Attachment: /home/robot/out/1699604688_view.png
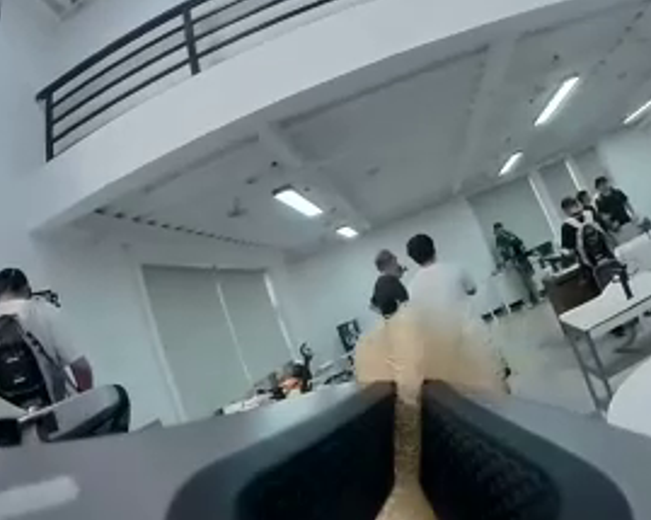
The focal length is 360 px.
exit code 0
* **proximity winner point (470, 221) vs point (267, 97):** Point (267, 97).
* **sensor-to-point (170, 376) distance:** 3.72 metres.
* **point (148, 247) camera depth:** 4.16 metres.
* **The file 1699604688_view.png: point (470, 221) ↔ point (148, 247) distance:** 4.78 metres.
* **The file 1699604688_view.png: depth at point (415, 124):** 3.57 metres.
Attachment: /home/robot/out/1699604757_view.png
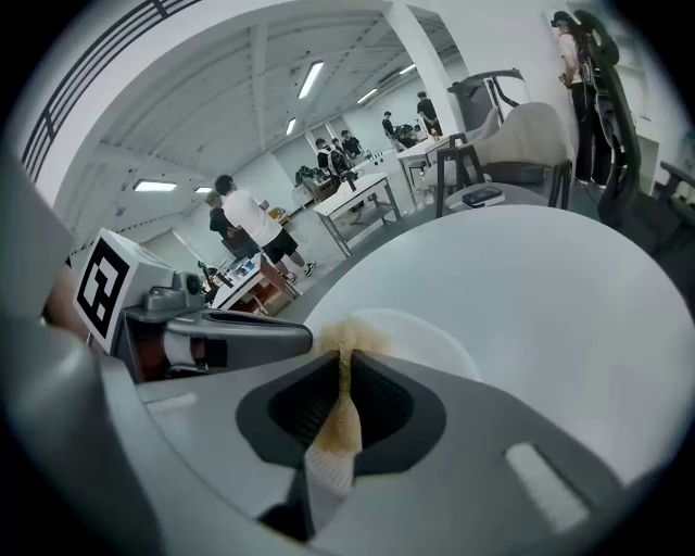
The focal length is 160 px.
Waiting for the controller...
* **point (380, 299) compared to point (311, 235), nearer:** Point (380, 299).
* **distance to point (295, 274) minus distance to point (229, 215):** 1.00 metres.
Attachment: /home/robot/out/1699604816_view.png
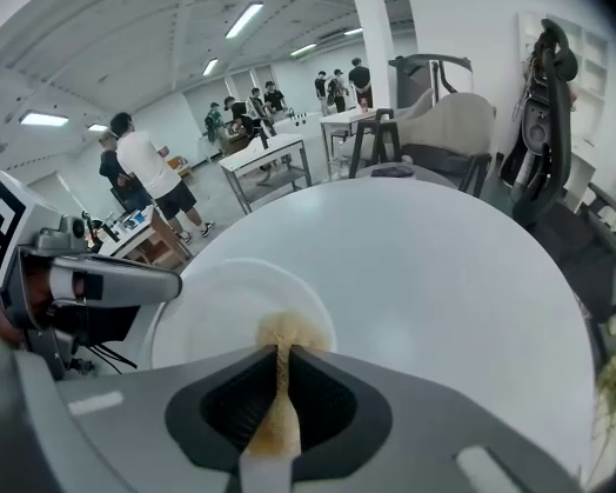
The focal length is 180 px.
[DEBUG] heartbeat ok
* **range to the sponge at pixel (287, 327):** 0.11 metres.
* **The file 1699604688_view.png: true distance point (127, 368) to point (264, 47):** 2.94 metres.
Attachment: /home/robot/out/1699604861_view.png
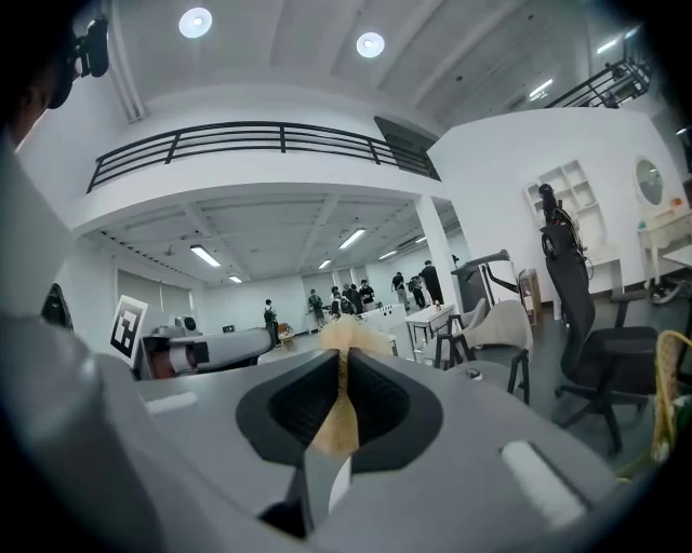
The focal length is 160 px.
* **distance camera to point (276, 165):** 1.56 metres.
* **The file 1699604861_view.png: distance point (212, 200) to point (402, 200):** 3.37 metres.
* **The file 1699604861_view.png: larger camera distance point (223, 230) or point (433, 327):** Point (223, 230).
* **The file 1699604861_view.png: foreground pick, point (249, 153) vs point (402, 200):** Point (249, 153).
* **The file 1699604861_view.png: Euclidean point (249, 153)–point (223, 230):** 1.63 metres.
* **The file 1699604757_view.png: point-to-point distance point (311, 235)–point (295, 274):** 1.26 metres.
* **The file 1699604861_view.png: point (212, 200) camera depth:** 1.72 metres.
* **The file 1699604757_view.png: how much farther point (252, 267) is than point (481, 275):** 1.11 metres.
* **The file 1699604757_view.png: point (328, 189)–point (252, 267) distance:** 2.61 metres.
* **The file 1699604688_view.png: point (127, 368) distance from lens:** 3.27 metres.
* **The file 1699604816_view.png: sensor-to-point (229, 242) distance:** 0.26 metres.
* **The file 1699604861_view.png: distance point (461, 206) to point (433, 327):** 2.48 metres.
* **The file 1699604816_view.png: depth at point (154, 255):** 1.28 metres.
